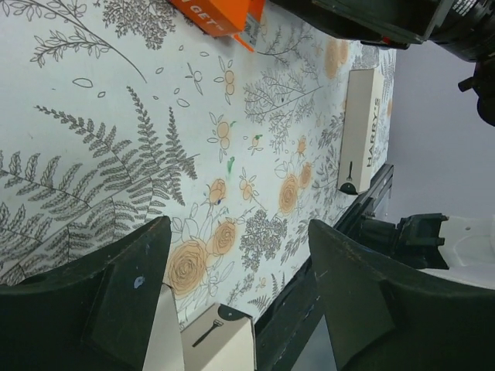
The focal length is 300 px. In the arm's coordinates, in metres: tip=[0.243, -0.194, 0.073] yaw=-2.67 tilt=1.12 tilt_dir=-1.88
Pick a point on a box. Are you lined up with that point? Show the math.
Box: pixel (365, 90)
Spot straight below the gripper: (162, 208)
Offset right in the picture ~ 0.320 m
Offset up in the picture ~ 0.099 m
Picture right, in the arm's axes = (cos(yaw), sin(yaw)) = (cos(-2.67), sin(-2.67)) = (-0.891, -0.454)
Picture up, in the arm's axes = (-sin(yaw), cos(yaw)) = (0.454, -0.891)
Move = offset right * picture right + offset up * picture up = 0.320 * (-0.891, -0.454) + 0.099 * (0.454, -0.891) = (-0.240, -0.233) m
Goal = tip + move = (0.243, -0.194) + (-0.240, -0.233) = (0.003, -0.427) m
Length of the move = sqrt((-0.240)**2 + (-0.233)**2) = 0.334 m
Lined up (within 0.02 m)? 0.334 >= 0.02, so no
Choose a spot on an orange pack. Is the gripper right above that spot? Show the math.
Orange pack: pixel (220, 17)
Spot straight below the gripper: (162, 208)
Offset right in the picture ~ 0.023 m
Offset up in the picture ~ 0.106 m
Picture right, in the arm's axes = (cos(yaw), sin(yaw)) = (cos(-2.67), sin(-2.67)) = (-0.891, -0.454)
Picture up, in the arm's axes = (-sin(yaw), cos(yaw)) = (0.454, -0.891)
Move = offset right * picture right + offset up * picture up = 0.023 * (-0.891, -0.454) + 0.106 * (0.454, -0.891) = (0.028, -0.105) m
Goal = tip + move = (0.243, -0.194) + (0.028, -0.105) = (0.271, -0.299) m
Length of the move = sqrt(0.028**2 + (-0.105)**2) = 0.109 m
Lined up (within 0.02 m)? 0.109 >= 0.02, so no
